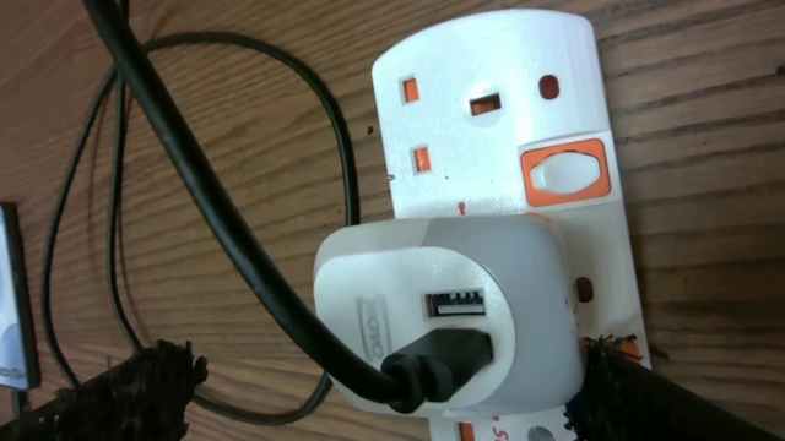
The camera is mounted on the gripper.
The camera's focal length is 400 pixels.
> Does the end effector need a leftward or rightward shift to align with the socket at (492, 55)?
Right
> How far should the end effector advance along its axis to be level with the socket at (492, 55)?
Roughly 0.048 meters
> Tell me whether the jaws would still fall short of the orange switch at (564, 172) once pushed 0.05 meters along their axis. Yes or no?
No
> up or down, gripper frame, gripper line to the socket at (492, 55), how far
Up: 0.067 meters
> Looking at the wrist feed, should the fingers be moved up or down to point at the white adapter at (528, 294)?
Up
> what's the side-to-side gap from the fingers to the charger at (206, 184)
Left: 0.026 meters
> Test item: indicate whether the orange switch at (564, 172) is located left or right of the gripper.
Right
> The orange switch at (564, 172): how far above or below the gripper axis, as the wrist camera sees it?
Up: 0.039 meters
